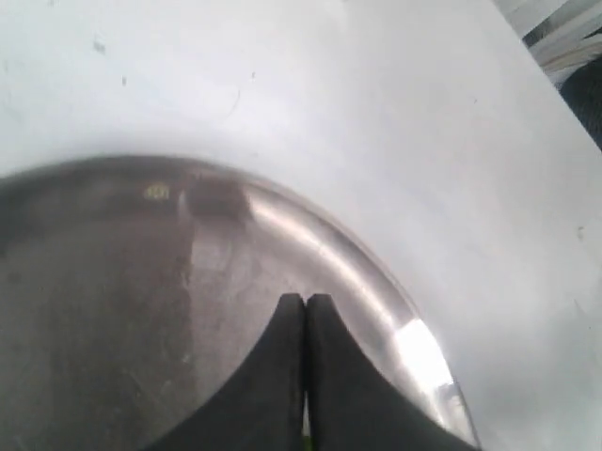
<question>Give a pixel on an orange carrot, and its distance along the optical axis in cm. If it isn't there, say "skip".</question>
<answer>skip</answer>
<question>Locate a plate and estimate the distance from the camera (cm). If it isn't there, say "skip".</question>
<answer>(309, 235), 22 centimetres</answer>
